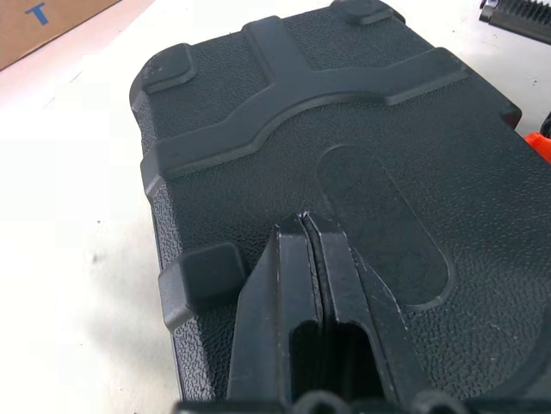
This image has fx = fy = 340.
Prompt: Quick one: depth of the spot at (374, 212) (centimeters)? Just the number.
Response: 10.4

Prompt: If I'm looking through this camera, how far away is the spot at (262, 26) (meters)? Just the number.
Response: 0.155

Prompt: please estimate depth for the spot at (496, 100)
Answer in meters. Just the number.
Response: 0.122

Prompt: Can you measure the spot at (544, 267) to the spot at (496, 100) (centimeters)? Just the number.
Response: 6.5

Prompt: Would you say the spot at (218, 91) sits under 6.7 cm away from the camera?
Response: no

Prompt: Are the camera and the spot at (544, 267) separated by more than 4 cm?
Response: yes

